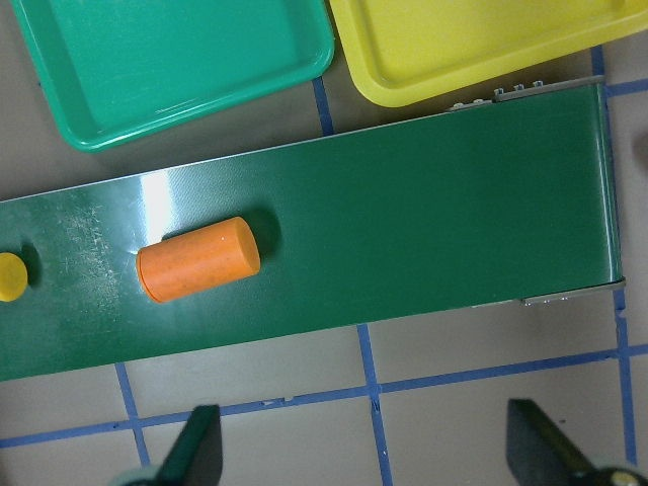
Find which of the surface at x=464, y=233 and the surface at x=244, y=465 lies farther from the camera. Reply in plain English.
Of the two, the surface at x=464, y=233 and the surface at x=244, y=465, the farther is the surface at x=244, y=465.
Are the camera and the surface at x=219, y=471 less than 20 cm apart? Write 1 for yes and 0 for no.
1
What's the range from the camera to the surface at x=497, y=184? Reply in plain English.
The distance from the camera to the surface at x=497, y=184 is 35.4 cm.
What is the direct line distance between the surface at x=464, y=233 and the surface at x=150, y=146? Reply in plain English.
Measured point to point, the surface at x=464, y=233 and the surface at x=150, y=146 are 28.8 cm apart.
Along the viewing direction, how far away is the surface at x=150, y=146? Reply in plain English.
From the viewpoint of this photo, the surface at x=150, y=146 is 43.3 cm away.
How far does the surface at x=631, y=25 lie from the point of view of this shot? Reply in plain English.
The surface at x=631, y=25 lies at roughly 36.5 cm from the camera.
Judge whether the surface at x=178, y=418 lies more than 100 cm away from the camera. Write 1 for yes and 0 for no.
0
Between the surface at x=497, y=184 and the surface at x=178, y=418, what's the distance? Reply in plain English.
The distance of the surface at x=497, y=184 from the surface at x=178, y=418 is about 37.8 cm.
